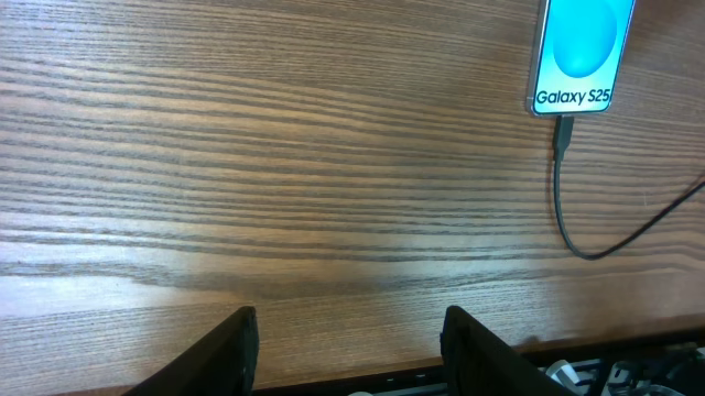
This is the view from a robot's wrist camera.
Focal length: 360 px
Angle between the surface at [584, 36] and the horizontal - 3 deg
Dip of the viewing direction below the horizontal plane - 66 deg
